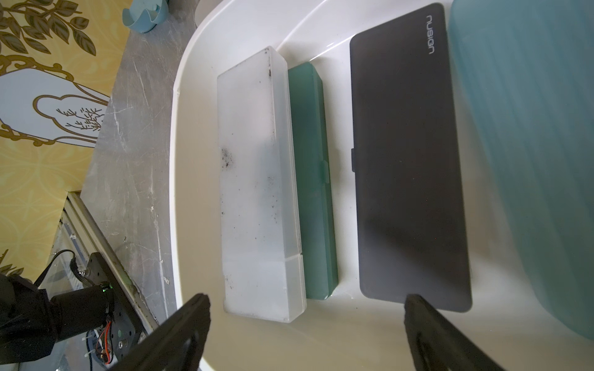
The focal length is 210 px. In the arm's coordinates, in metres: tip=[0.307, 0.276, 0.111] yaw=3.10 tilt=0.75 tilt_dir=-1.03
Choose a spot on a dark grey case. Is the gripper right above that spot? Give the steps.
Dark grey case: at (408, 160)
Where the gripper would land: (356, 264)
Error right in the picture ≈ 0.046 m
Error up in the picture ≈ 0.076 m
Picture right, in the arm's axes = (cos(yaw), sin(yaw)) = (cos(3.10), sin(3.10)) = (-0.999, 0.042)
Picture up, in the arm's axes = (-sin(yaw), cos(yaw)) = (-0.042, -0.999)
Move = error right × picture right + error up × picture up = 0.046 × (-0.999, 0.042) + 0.076 × (-0.042, -0.999) = (-0.049, -0.074) m
New position = tip + move = (0.307, 0.276) + (-0.049, -0.074) = (0.258, 0.202) m
Distance to move = √((-0.049)² + (-0.074)²) = 0.089 m
Lined up (within 0.02 m)? 0.089 ≥ 0.02, so no
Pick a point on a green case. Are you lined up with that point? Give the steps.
Green case: at (313, 192)
Where the gripper would land: (356, 264)
Error right in the picture ≈ -0.029 m
Error up in the picture ≈ 0.058 m
Picture right, in the arm's axes = (cos(yaw), sin(yaw)) = (cos(3.10), sin(3.10)) = (-0.999, 0.042)
Picture up, in the arm's axes = (-sin(yaw), cos(yaw)) = (-0.042, -0.999)
Move = error right × picture right + error up × picture up = -0.029 × (-0.999, 0.042) + 0.058 × (-0.042, -0.999) = (0.027, -0.059) m
New position = tip + move = (0.307, 0.276) + (0.027, -0.059) = (0.334, 0.217) m
Distance to move = √(0.027² + (-0.059)²) = 0.065 m
Lined up (within 0.02 m)? 0.065 ≥ 0.02, so no
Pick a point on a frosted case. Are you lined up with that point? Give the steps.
Frosted case: at (256, 192)
Where the gripper would land: (356, 264)
Error right in the picture ≈ -0.070 m
Error up in the picture ≈ 0.057 m
Picture right, in the arm's axes = (cos(yaw), sin(yaw)) = (cos(3.10), sin(3.10)) = (-0.999, 0.042)
Picture up, in the arm's axes = (-sin(yaw), cos(yaw)) = (-0.042, -0.999)
Move = error right × picture right + error up × picture up = -0.070 × (-0.999, 0.042) + 0.057 × (-0.042, -0.999) = (0.068, -0.060) m
New position = tip + move = (0.307, 0.276) + (0.068, -0.060) = (0.375, 0.216) m
Distance to move = √(0.068² + (-0.060)²) = 0.091 m
Lined up (within 0.02 m)? 0.091 ≥ 0.02, so no
